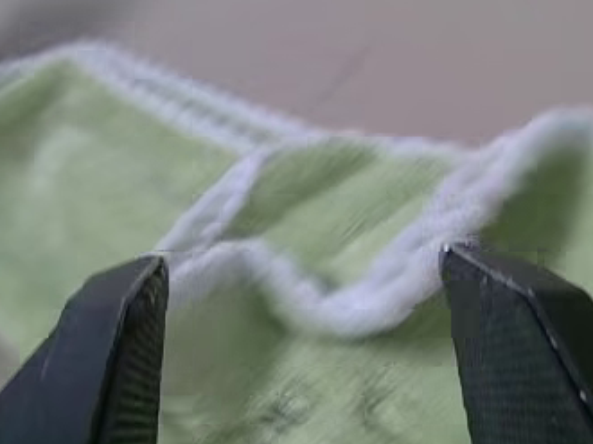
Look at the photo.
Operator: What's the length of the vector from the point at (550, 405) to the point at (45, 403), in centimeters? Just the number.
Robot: 5
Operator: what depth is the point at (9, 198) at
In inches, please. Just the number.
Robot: 10
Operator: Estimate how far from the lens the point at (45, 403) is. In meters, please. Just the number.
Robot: 0.06
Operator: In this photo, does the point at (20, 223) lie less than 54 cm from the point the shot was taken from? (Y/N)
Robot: Y.
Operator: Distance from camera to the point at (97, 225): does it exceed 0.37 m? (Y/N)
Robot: N.
